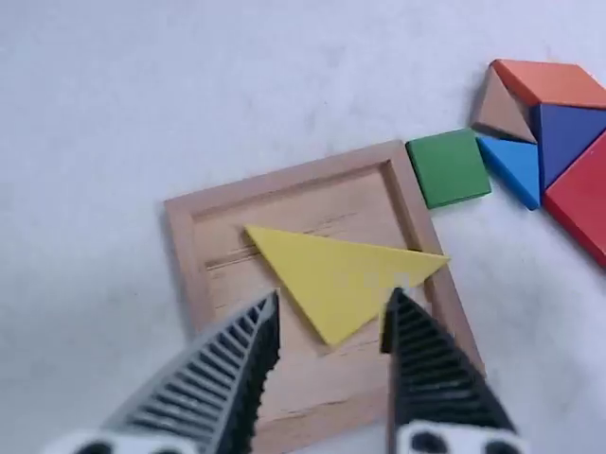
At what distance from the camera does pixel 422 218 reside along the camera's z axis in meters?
0.201

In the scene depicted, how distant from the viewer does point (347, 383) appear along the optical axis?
7.41 inches

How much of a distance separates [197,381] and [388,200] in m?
0.132

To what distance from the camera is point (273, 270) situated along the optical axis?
7.50 inches

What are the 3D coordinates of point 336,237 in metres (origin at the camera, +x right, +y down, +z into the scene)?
(0.020, 0.007, 0.195)

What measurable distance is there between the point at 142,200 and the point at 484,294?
0.538 feet

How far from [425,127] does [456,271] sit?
0.071 m

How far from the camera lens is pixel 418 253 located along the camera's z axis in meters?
0.196

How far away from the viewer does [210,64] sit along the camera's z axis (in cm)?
20.6

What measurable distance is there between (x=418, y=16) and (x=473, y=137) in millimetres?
67

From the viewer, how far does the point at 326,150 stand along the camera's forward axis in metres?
0.202

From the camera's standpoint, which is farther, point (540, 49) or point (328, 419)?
point (540, 49)

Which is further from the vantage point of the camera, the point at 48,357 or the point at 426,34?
the point at 426,34

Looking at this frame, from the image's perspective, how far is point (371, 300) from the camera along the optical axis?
19.3 centimetres

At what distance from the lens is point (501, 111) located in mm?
211

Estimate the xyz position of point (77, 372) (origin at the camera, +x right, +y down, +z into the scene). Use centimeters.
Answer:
(-9.1, 6.3, 18.3)

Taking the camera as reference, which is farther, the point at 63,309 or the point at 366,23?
the point at 366,23

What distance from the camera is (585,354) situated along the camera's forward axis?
0.203 m

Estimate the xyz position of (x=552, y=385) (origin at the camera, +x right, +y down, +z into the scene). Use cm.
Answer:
(12.1, 7.6, 20.1)

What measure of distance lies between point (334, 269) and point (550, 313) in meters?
0.106

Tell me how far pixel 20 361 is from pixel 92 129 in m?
0.105
